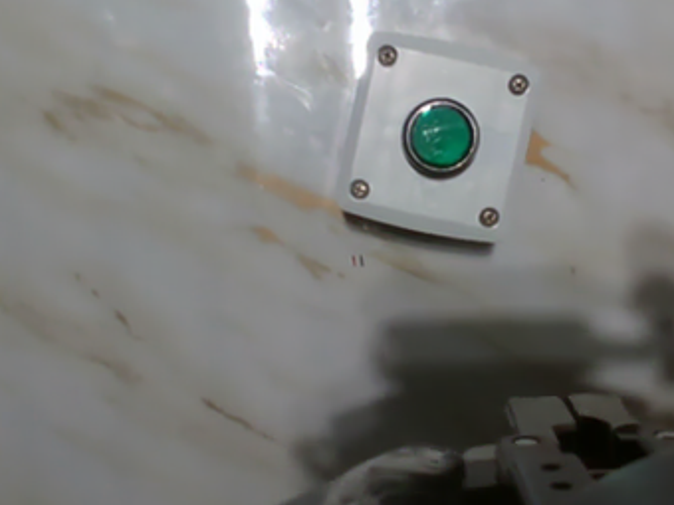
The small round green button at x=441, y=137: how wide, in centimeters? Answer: 2.9
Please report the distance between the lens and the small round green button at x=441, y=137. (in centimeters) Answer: 34.0
